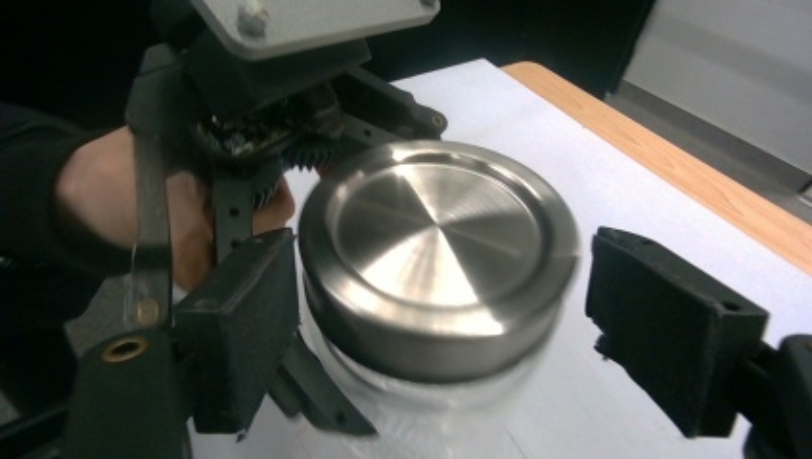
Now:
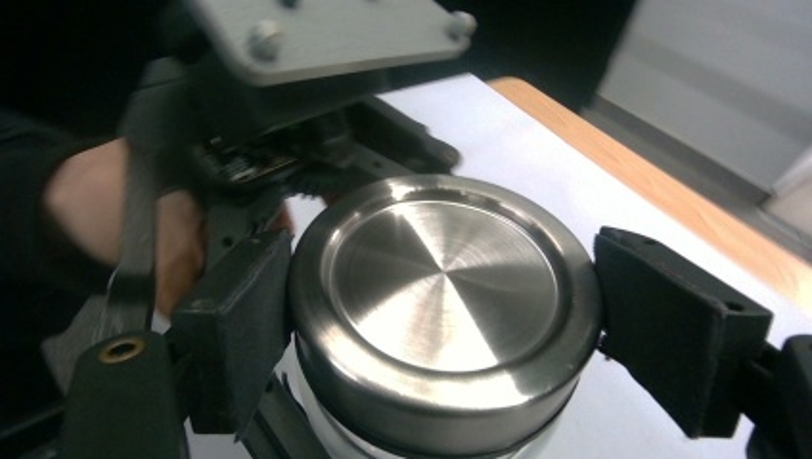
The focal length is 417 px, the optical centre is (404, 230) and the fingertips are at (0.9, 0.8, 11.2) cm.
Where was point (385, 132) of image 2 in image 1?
[373, 102]
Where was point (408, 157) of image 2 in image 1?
[398, 125]
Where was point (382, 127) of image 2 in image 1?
[369, 97]
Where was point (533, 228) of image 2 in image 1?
[519, 187]
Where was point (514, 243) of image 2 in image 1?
[500, 200]
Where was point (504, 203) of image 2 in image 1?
[492, 165]
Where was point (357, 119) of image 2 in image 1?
[344, 90]
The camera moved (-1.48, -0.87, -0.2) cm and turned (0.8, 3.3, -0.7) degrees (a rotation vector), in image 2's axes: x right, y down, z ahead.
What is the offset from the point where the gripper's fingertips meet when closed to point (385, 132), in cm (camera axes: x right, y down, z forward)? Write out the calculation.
In image 1: (373, 102)
Lens distortion: small
Without the rotation = (373, 102) rotated by (-0.8, -3.3, 0.7) degrees = (350, 107)
Parallax in x = 350 - 385 = -35 px
Pixels from centre = 350 - 404 = -54 px
Depth = (focal length × move right - pixels from centre × move ahead) / parallax = (417 × (-1.48) - (-54) × (-0.2)) / (-35) = (-617.16 - 10.8) / (-35) = -627.96 / (-35) = 17.9 cm
Right of the camera = (x - centre x) × depth / focal length = (385 - 404) × 17.9 / 417 = -0.8 cm
Down from the camera = (y - centre y) × depth / focal length = (132 - 230) × 17.9 / 417 = -4.2 cm
From the fingertips = (right, down, depth) - fingertips = (-0.8, -4.2, 17.9) - (0.9, 0.8, 11.2) = (-1.7, -5.0, 6.7) cm
Between the fingers? no
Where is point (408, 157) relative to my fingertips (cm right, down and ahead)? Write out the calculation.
In image 1: (398, 125)
Lens distortion: small
Without the rotation = (398, 125) rotated by (-0.8, -3.3, 0.7) degrees = (375, 131)
Parallax in x = 375 - 408 = -33 px
Pixels from centre = 375 - 404 = -29 px
Depth = (focal length × move right - pixels from centre × move ahead) / parallax = (417 × (-1.48) - (-29) × (-0.2)) / (-33) = (-617.16 - 5.8) / (-33) = -622.96 / (-33) = 18.9 cm
Right of the camera = (x - centre x) × depth / focal length = (408 - 404) × 18.9 / 417 = 0.2 cm
Down from the camera = (y - centre y) × depth / focal length = (157 - 230) × 18.9 / 417 = -3.3 cm
From the fingertips = (right, down, depth) - fingertips = (0.2, -3.3, 18.9) - (0.9, 0.8, 11.2) = (-0.7, -4.1, 7.7) cm
Between the fingers? no
